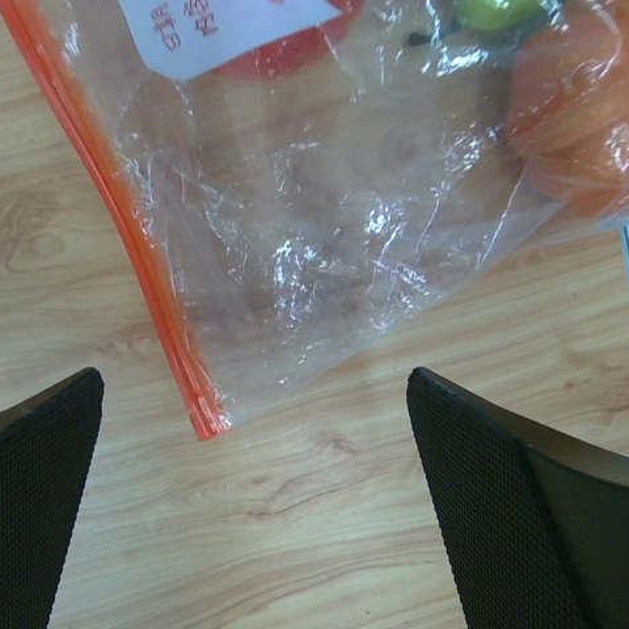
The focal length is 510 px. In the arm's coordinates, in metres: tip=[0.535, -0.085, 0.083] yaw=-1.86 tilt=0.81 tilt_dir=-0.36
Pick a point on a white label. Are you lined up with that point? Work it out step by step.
White label: at (227, 26)
Spot straight below the gripper: (246, 353)
Error right in the image: about -0.008 m
Error up in the image: about 0.099 m
Image right, in the arm's axes = (cos(yaw), sin(yaw)) = (cos(-1.86), sin(-1.86)) = (-0.285, -0.958)
Image up, in the arm's axes = (-sin(yaw), cos(yaw)) = (0.958, -0.285)
Move = error right * image right + error up * image up = -0.008 * (-0.285, -0.958) + 0.099 * (0.958, -0.285) = (0.097, -0.021) m
New position = tip + move = (0.535, -0.085) + (0.097, -0.021) = (0.632, -0.106) m
Length of the move = sqrt(0.097^2 + (-0.021)^2) = 0.099 m
Lined up (within 0.02 m)? 0.099 >= 0.02, so no
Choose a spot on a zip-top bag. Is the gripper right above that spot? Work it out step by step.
Zip-top bag: at (343, 236)
Spot straight below the gripper: (246, 353)
Error right in the image: about 0.039 m
Error up in the image: about 0.047 m
Image right, in the arm's axes = (cos(yaw), sin(yaw)) = (cos(-1.86), sin(-1.86)) = (-0.285, -0.958)
Image up, in the arm's axes = (-sin(yaw), cos(yaw)) = (0.958, -0.285)
Move = error right * image right + error up * image up = 0.039 * (-0.285, -0.958) + 0.047 * (0.958, -0.285) = (0.034, -0.051) m
New position = tip + move = (0.535, -0.085) + (0.034, -0.051) = (0.569, -0.136) m
Length of the move = sqrt(0.034^2 + (-0.051)^2) = 0.061 m
Lined up (within 0.02 m)? 0.061 >= 0.02, so no
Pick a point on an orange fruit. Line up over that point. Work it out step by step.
Orange fruit: at (606, 118)
Spot straight below the gripper: (246, 353)
Error right in the image: about 0.109 m
Error up in the image: about 0.079 m
Image right, in the arm's axes = (cos(yaw), sin(yaw)) = (cos(-1.86), sin(-1.86)) = (-0.285, -0.958)
Image up, in the arm's axes = (-sin(yaw), cos(yaw)) = (0.958, -0.285)
Move = error right * image right + error up * image up = 0.109 * (-0.285, -0.958) + 0.079 * (0.958, -0.285) = (0.045, -0.127) m
New position = tip + move = (0.535, -0.085) + (0.045, -0.127) = (0.580, -0.212) m
Length of the move = sqrt(0.045^2 + (-0.127)^2) = 0.135 m
Lined up before moving (within 0.02 m)? 0.135 >= 0.02, so no
